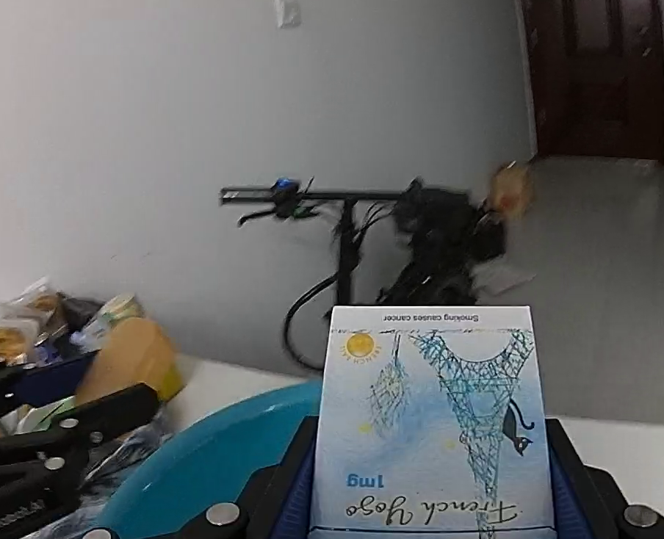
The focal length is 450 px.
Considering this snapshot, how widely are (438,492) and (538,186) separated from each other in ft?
11.11

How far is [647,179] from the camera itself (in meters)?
2.80

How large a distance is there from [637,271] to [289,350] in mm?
1741

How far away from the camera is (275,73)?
1.18 meters

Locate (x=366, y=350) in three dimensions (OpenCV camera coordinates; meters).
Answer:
(0.009, 0.021, 0.115)

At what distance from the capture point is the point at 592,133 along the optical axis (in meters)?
3.31

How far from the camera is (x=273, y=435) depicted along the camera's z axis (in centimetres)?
33.9

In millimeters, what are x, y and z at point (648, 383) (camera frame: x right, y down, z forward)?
(1032, 368, 1183)

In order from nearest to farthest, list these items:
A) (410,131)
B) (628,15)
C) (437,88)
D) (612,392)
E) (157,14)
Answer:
(157,14), (612,392), (410,131), (437,88), (628,15)

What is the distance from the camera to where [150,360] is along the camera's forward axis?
19.8 centimetres

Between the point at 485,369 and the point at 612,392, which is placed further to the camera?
the point at 612,392

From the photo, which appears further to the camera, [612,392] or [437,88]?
[437,88]

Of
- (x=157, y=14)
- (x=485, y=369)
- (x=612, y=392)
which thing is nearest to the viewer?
(x=485, y=369)

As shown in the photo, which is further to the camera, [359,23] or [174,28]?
[359,23]

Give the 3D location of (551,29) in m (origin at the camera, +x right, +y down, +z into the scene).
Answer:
(1.714, -2.097, 3.093)

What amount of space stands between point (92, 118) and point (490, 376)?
3.030 feet

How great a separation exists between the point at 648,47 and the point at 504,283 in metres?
2.63

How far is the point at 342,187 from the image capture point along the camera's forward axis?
1483 mm

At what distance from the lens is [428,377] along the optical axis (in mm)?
107

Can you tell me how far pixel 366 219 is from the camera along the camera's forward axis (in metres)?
0.88

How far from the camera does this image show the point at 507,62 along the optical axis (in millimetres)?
2912

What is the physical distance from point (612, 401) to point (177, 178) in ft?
4.57

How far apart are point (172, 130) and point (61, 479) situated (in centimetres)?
95.1
